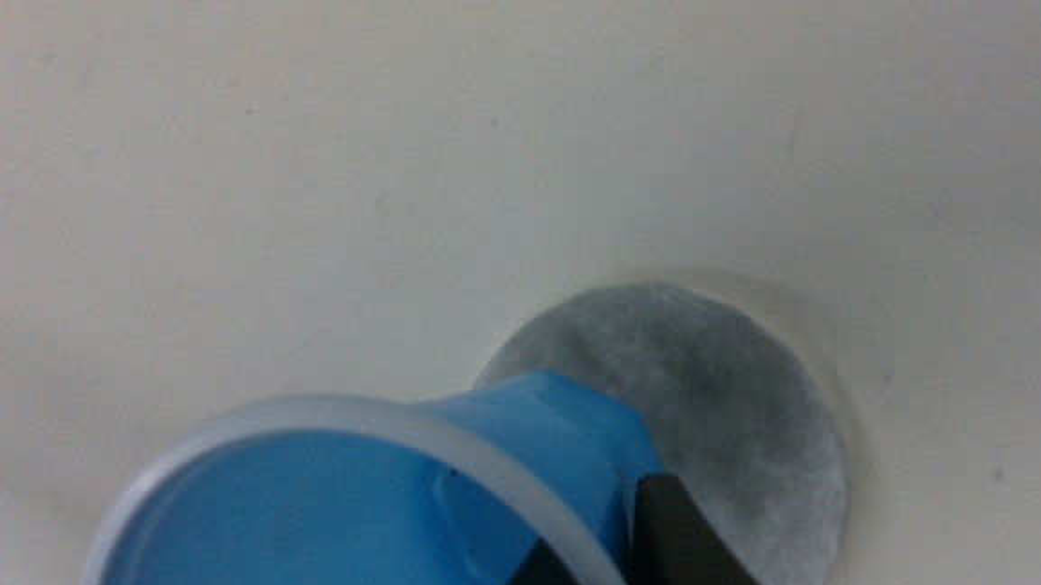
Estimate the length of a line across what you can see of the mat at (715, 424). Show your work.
Real size: about 7.7 cm
Edge pixels: (553, 307), (846, 519)
Size in the image = sqrt((846 - 553)^2 + (519 - 307)^2) = 362 px
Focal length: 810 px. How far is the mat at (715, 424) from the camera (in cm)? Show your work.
Depth = focal length * real size / size in the image = 810 * 7.7 / 362 = 17.2 cm
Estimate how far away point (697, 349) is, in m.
0.177
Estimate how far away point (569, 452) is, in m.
0.157
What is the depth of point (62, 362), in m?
0.216
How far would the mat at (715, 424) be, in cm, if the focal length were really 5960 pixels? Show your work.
Depth = focal length * real size / size in the image = 5960 * 7.7 / 362 = 126.8 cm
